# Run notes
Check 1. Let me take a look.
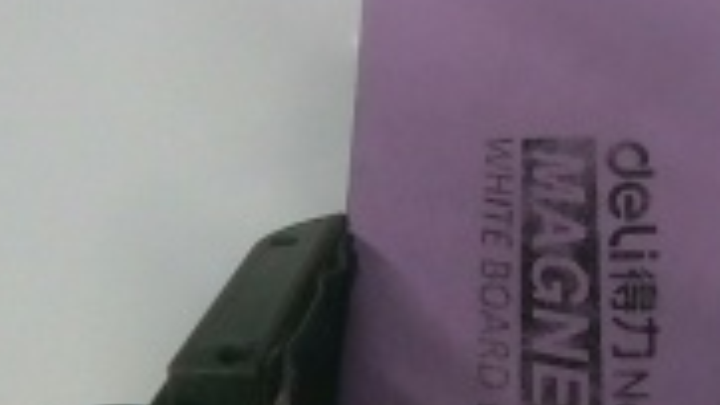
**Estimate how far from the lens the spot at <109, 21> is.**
Roughly 0.159 metres.

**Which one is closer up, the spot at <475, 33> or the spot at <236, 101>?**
The spot at <475, 33>.

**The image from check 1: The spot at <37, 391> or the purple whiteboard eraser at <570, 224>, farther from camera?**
The spot at <37, 391>.

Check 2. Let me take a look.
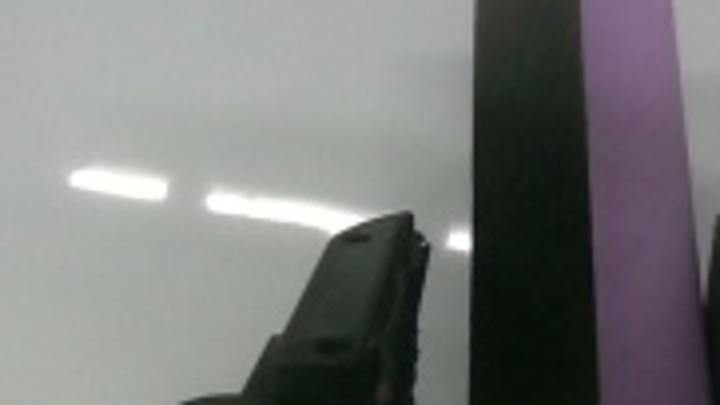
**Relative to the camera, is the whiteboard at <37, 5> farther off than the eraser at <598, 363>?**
Yes.

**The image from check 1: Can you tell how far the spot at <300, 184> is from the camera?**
Roughly 0.137 metres.

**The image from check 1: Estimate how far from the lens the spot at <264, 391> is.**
Roughly 0.070 metres.

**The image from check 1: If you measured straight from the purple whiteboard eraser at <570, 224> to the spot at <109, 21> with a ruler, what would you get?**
Roughly 0.104 metres.

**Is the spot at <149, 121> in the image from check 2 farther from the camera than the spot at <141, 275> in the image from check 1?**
Yes.

